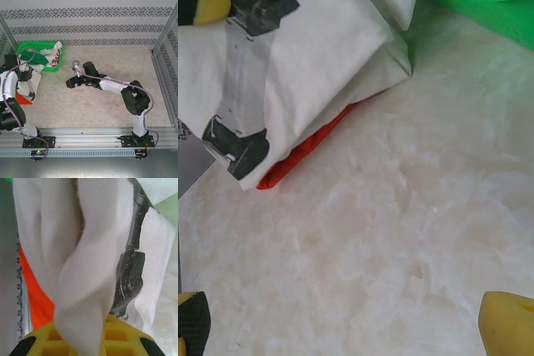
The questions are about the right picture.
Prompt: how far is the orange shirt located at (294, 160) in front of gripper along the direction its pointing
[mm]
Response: 288 mm ahead.

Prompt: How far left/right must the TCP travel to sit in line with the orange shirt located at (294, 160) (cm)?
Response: It comes to 5.5 cm to the left.

